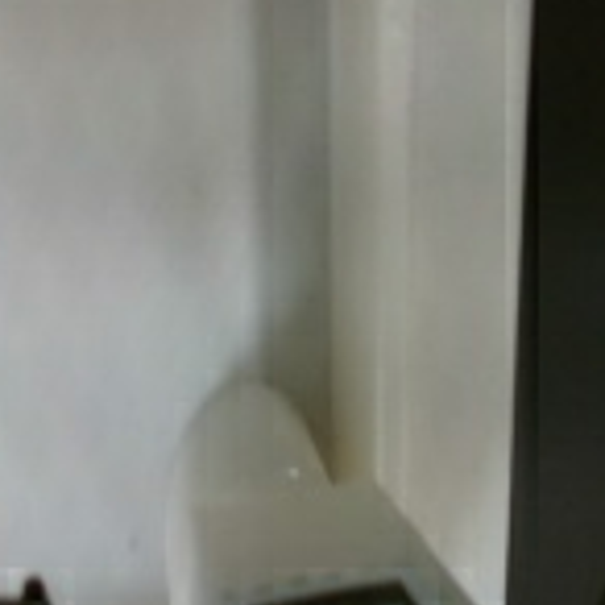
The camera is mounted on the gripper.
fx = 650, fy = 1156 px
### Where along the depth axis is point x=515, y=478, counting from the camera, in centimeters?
16.0

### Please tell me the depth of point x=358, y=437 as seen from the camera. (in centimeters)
12.8

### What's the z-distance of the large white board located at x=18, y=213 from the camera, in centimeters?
11.9

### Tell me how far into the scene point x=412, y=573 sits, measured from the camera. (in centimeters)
9.2

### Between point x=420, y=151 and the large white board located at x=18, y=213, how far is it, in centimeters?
7.3

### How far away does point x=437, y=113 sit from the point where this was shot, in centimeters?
11.1

